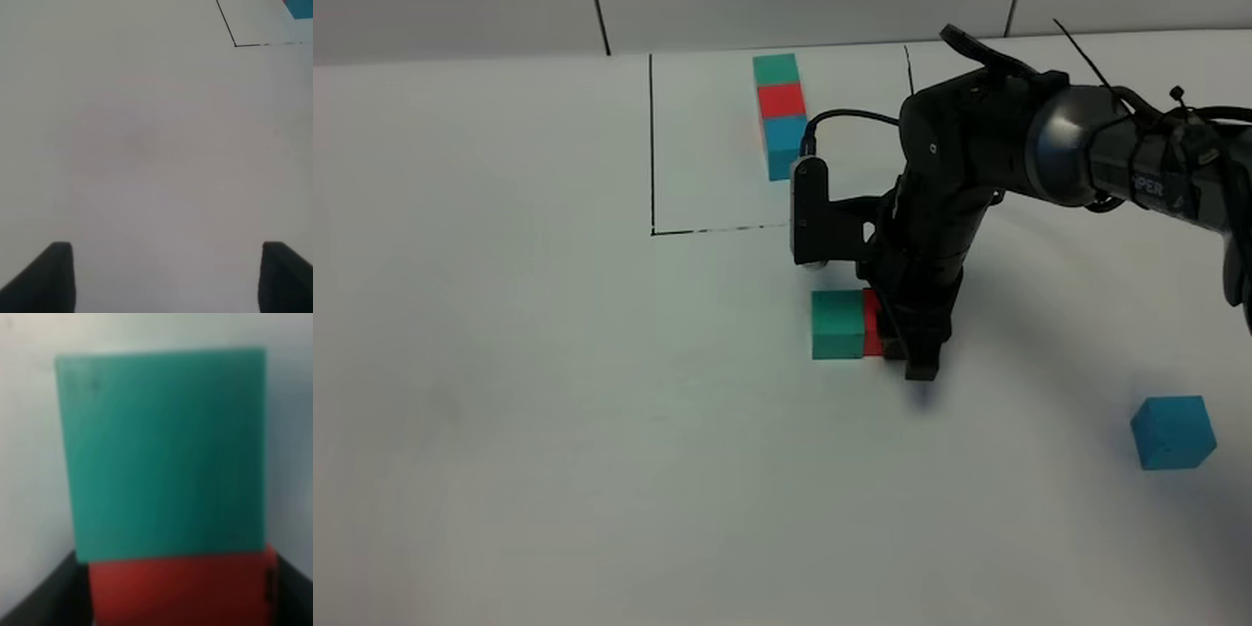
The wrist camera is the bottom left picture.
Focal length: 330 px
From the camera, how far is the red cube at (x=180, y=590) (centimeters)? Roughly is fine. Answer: 9 centimeters
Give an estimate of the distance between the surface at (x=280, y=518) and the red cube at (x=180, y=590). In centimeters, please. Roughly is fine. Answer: 4 centimeters
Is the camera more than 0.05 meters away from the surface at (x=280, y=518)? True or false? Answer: true
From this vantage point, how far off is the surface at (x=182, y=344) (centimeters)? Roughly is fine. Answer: 9 centimeters
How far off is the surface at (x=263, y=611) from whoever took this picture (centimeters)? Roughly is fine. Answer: 9 centimeters
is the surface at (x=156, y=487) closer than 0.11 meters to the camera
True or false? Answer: true
